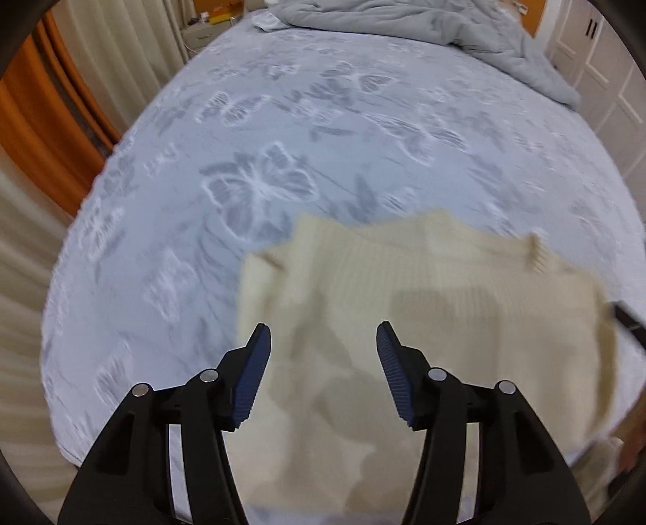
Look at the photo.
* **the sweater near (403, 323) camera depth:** 20 cm
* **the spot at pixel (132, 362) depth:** 19 cm
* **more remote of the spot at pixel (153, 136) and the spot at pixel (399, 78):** the spot at pixel (399, 78)
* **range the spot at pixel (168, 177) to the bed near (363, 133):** 28 cm
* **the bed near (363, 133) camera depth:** 31 cm
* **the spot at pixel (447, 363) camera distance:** 19 cm
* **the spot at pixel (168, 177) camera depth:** 28 cm
